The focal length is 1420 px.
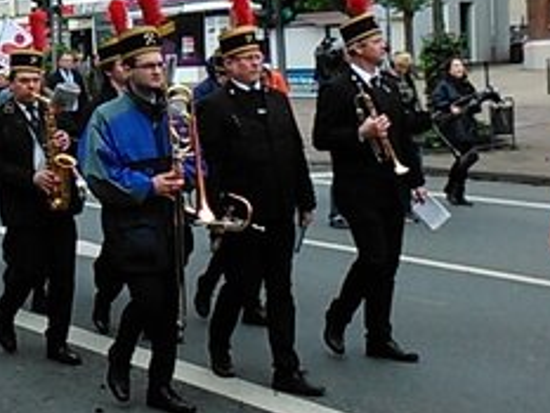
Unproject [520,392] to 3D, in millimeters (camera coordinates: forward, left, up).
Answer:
(7067, -1191, -908)

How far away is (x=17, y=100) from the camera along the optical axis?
8457mm

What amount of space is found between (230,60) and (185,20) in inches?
2046

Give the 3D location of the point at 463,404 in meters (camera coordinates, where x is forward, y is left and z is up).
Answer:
(6.88, -0.89, -0.94)

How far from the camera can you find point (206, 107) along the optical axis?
7203 millimetres

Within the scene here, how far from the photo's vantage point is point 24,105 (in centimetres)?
847

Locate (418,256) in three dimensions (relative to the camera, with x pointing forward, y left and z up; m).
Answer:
(11.53, -1.15, -0.40)

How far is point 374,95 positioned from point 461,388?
64.4 inches

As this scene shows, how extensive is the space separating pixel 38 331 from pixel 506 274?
3.56m

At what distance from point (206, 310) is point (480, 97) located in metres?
8.51

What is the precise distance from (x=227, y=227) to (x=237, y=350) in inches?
53.9

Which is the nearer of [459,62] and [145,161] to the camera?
[145,161]

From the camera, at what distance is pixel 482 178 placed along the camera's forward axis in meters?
18.4

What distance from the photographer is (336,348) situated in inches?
314

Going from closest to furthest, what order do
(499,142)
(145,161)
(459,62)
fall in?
(145,161) → (459,62) → (499,142)

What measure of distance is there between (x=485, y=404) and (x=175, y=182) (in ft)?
5.93

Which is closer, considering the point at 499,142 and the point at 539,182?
the point at 539,182

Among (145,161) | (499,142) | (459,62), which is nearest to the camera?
(145,161)

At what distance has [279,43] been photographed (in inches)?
913

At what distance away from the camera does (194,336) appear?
8.71 m

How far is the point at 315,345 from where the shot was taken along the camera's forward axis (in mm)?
8315

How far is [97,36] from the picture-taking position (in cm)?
6192

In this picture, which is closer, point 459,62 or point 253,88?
point 253,88
